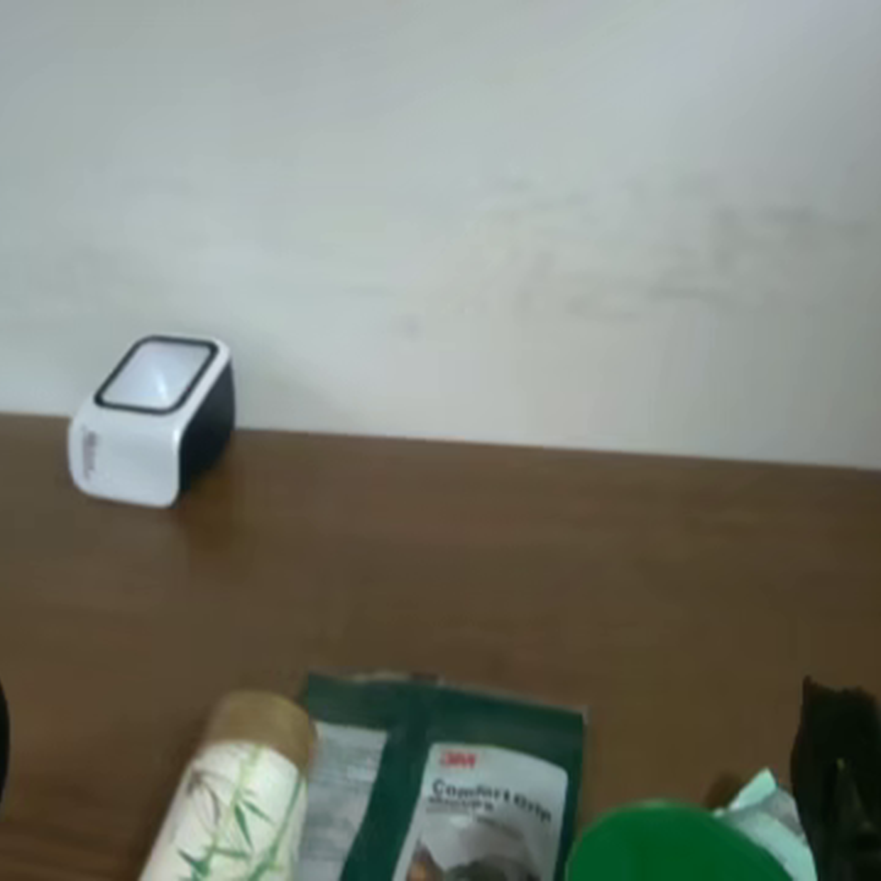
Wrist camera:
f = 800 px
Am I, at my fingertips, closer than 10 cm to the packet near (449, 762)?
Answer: No.
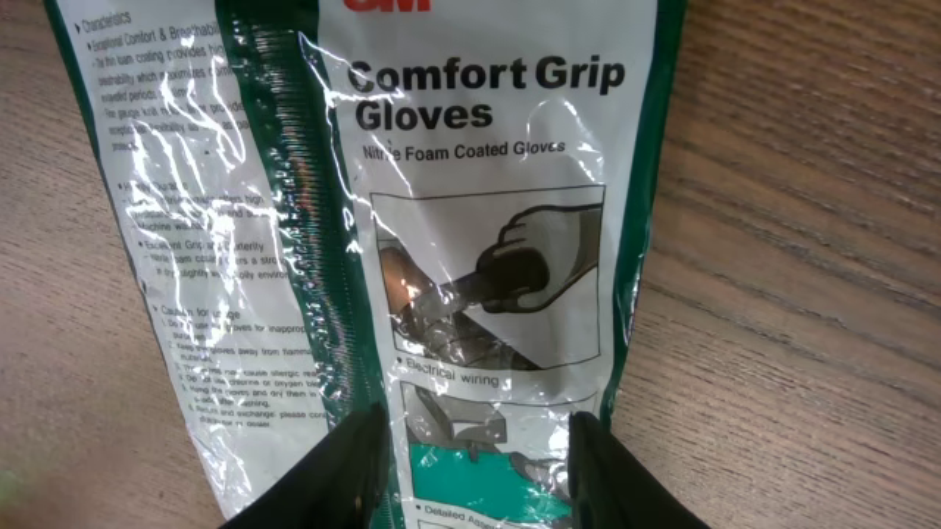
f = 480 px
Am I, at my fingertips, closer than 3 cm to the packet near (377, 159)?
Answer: No.
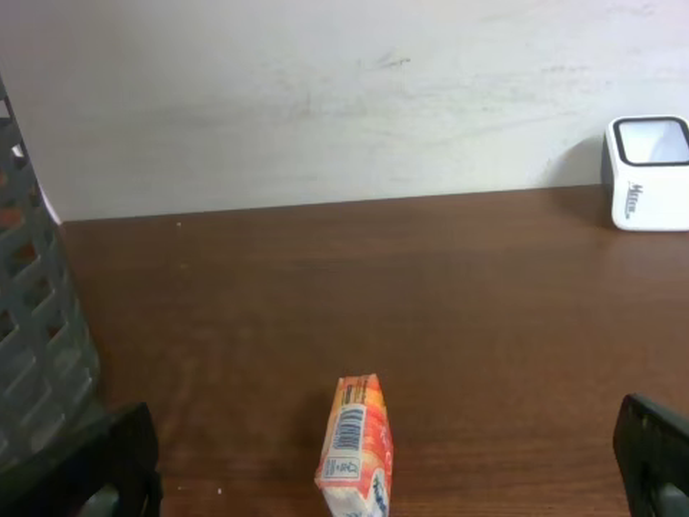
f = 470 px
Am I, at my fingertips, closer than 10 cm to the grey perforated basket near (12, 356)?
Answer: No.
